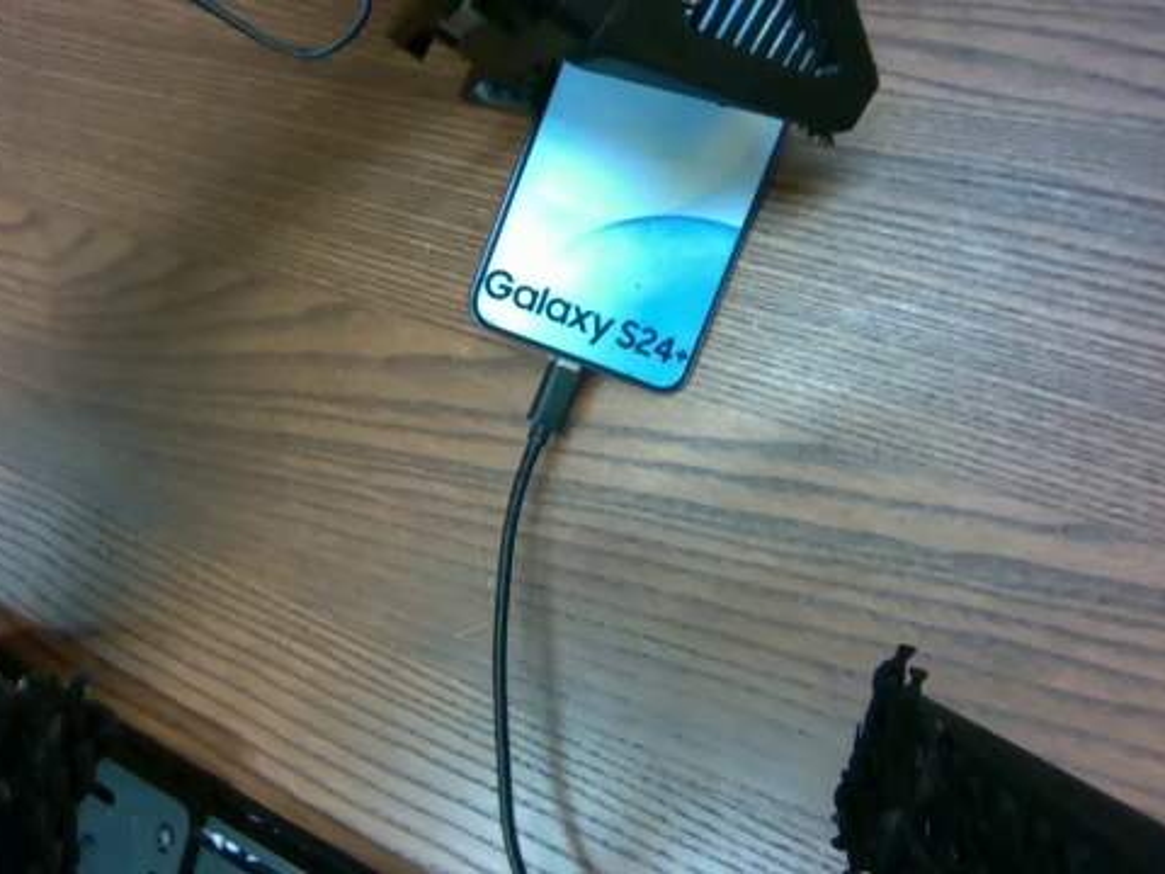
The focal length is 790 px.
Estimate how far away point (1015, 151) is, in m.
0.227
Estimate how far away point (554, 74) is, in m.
0.258
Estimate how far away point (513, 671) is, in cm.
28.2
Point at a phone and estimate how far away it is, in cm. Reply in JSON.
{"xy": [646, 161], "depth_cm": 25.3}
